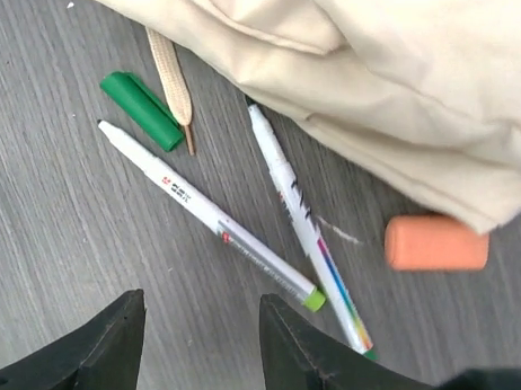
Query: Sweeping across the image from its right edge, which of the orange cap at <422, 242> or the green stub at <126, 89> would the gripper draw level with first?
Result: the orange cap
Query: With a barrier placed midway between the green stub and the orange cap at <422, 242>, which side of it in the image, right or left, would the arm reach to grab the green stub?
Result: left
